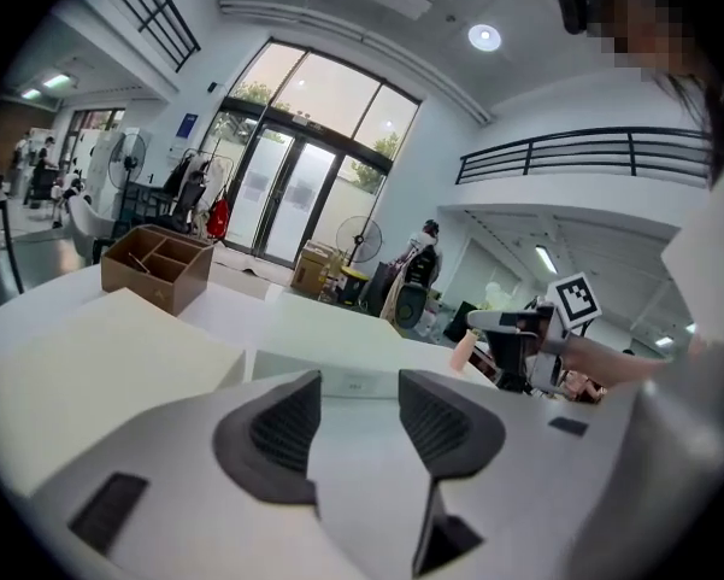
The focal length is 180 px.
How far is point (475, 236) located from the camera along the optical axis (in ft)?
12.53

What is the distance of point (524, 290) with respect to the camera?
16.598 feet

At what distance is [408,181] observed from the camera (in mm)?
3039

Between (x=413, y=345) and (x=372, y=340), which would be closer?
(x=372, y=340)

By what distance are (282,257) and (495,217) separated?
13.870 feet

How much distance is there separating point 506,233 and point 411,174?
2482 mm

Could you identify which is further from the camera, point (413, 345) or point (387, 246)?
point (387, 246)

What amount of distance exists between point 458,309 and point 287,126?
5413 millimetres

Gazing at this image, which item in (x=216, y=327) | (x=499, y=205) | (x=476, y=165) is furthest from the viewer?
(x=476, y=165)

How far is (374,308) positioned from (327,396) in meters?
2.68

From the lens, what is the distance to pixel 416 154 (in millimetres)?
2888

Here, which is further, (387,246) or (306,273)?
(387,246)

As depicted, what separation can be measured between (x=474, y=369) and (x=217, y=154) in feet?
13.15

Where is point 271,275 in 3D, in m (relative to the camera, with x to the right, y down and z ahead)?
(-1.400, -0.218, 2.625)

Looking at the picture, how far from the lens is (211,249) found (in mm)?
336

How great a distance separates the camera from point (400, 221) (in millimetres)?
3260

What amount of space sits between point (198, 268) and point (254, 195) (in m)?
3.28

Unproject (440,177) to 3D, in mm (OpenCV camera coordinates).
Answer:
(1591, -2258, 3122)

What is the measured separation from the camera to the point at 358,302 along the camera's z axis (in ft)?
10.23

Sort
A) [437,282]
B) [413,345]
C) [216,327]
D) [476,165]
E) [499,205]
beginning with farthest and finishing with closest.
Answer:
[437,282], [476,165], [499,205], [413,345], [216,327]

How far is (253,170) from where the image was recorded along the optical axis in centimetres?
252.7

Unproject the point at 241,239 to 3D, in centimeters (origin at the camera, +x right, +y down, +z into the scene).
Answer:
(-220.9, -91.4, 288.2)

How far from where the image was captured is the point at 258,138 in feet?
7.64
